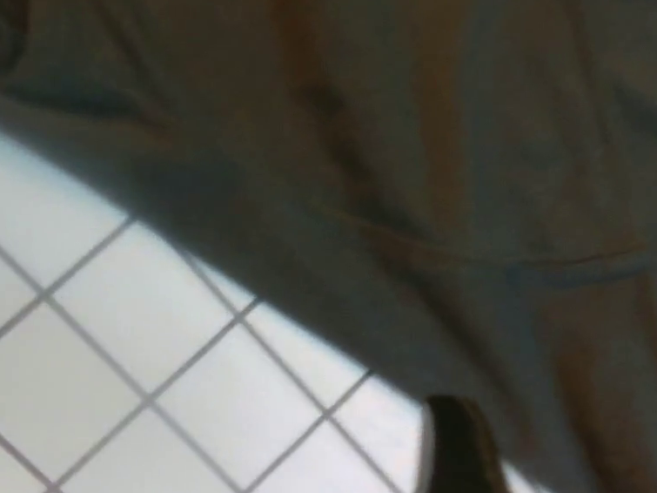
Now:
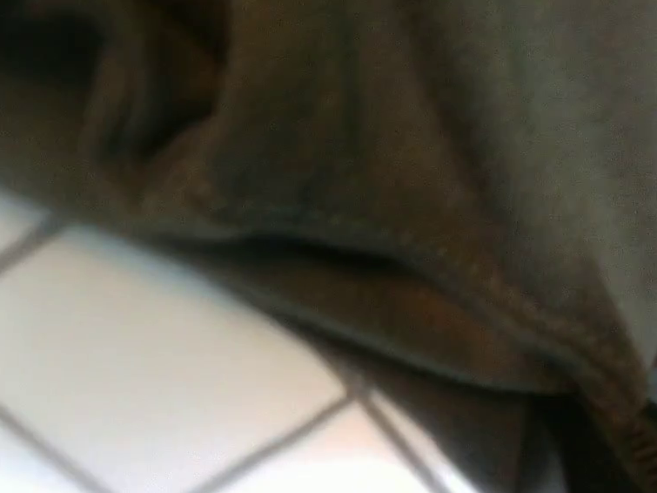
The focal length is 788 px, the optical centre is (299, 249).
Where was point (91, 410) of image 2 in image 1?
[29, 219]
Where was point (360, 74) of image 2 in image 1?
[137, 51]
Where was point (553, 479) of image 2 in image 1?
on the gripper
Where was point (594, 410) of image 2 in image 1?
on the gripper
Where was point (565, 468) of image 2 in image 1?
on the gripper
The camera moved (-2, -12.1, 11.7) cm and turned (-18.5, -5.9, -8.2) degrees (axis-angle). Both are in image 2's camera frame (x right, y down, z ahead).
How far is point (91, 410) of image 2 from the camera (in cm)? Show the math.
Same point in image 1: (29, 219)
Lens distortion: small
Without the rotation = (29, 219) rotated by (18.5, 5.9, 8.2) degrees = (127, -78)
Disparity in y = -78 - 410 = -488 px
Pixels from centre = -78 - 249 = -327 px
Depth = (focal length · move down - pixels from centre · move ahead) / disparity = (788 · (-12.1) - (-327) · 11.7) / (-488) = (-9534.8 - (-3825.9)) / (-488) = -5708.9 / (-488) = 11.7 cm
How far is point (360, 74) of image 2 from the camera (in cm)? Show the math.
Same point in image 1: (137, 51)
Lens distortion: small
Without the rotation = (137, 51) rotated by (18.5, 5.9, 8.2) degrees = (256, -268)
Disparity in y = -268 - 74 = -342 px
Pixels from centre = -268 - 249 = -517 px
Depth = (focal length · move down - pixels from centre · move ahead) / disparity = (788 · (-12.1) - (-517) · 11.7) / (-342) = (-9534.8 - (-6048.9)) / (-342) = -3485.9 / (-342) = 10.2 cm
